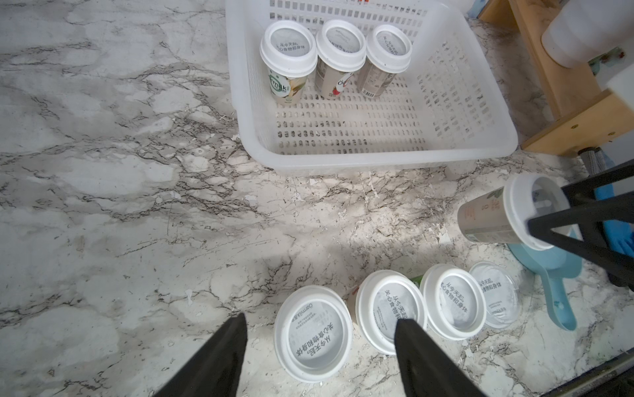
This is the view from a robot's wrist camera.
The camera is separated from the white perforated basket at pixel column 480, row 137 by 0.30 meters.
The camera is separated from the surface at column 479, row 300 by 0.24 meters.
The camera is separated from the surface at column 209, row 70 by 0.33 meters.
The camera is separated from the surface at column 83, row 265 by 0.23 meters.
